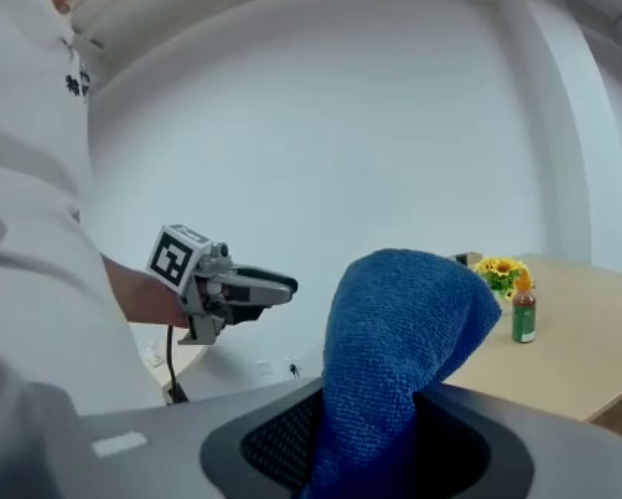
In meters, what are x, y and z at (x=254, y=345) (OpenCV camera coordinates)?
(-0.364, 0.577, 1.309)

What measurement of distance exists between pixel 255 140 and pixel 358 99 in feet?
1.90

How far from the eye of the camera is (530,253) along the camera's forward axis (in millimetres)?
921

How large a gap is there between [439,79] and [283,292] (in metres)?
1.41

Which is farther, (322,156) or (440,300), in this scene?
(322,156)

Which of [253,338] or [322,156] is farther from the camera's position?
[253,338]

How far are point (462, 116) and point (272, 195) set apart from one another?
1.13 metres

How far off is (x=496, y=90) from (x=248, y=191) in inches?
61.29

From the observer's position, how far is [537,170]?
2.851ft

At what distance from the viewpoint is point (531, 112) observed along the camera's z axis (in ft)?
2.73

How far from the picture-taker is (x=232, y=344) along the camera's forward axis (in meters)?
1.34

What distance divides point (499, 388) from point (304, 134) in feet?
4.16

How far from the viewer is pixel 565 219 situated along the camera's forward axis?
790mm

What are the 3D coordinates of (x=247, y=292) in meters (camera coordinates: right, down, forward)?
(-0.080, 0.052, 0.277)

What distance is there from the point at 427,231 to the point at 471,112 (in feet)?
2.45

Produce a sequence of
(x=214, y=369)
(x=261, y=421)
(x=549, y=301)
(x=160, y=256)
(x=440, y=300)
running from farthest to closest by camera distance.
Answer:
(x=214, y=369)
(x=549, y=301)
(x=160, y=256)
(x=440, y=300)
(x=261, y=421)

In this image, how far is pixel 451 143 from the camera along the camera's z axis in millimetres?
977

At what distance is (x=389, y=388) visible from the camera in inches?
2.83

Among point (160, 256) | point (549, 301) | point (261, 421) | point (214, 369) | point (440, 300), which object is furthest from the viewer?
point (214, 369)

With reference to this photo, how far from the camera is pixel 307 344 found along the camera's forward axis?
1.24 meters

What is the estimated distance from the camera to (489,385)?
0.917 ft

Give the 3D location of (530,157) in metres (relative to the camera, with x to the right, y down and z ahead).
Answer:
(1.251, -0.603, 0.873)

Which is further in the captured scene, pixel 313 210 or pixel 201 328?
pixel 313 210
